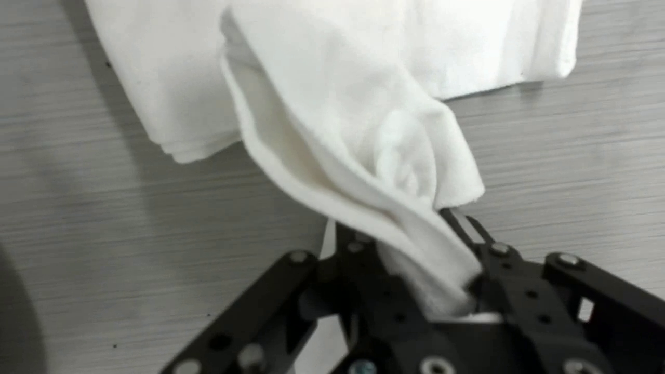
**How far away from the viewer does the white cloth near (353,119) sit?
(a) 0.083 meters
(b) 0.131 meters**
b

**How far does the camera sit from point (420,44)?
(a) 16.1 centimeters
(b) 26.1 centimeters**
a

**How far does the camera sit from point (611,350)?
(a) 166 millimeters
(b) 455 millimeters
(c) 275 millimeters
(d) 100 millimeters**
d

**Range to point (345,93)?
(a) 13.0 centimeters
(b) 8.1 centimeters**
a

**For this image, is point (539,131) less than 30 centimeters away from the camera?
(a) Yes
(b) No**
a

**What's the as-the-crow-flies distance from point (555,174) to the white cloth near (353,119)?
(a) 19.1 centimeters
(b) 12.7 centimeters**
b

